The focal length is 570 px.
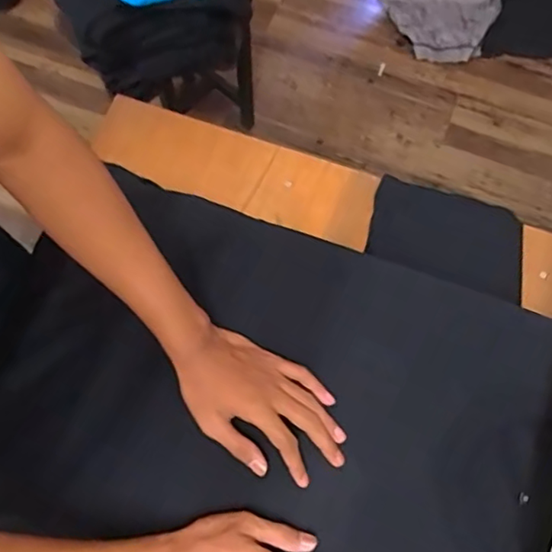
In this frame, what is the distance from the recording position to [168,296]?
0.523 m

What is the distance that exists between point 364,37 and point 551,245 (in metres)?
1.305

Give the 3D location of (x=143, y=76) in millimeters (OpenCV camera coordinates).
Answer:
(-255, -383, 1096)

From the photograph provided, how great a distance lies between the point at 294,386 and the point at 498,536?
22.9cm

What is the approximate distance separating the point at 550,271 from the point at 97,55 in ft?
2.743

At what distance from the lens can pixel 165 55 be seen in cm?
105.5

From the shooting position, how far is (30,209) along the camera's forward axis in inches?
18.35

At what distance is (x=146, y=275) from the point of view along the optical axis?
51.2cm

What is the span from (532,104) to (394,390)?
4.922 feet

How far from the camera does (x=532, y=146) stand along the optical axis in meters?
1.782

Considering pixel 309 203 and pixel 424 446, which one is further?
pixel 309 203

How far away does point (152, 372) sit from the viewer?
721 mm

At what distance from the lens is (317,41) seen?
1.864m

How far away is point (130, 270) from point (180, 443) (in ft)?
0.911

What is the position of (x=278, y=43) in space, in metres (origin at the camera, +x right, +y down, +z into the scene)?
(0.005, -0.739, 1.846)

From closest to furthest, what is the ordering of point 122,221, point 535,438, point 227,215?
point 122,221, point 535,438, point 227,215

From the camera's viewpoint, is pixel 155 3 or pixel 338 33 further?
pixel 338 33

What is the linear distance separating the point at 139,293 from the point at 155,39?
0.664 meters

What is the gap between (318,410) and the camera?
0.555 metres

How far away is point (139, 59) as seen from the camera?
3.432 ft

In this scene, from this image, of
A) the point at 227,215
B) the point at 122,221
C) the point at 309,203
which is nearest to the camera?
the point at 122,221

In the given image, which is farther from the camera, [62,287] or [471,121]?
[471,121]

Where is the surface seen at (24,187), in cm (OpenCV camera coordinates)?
(-20.1, -7.1, 45.0)
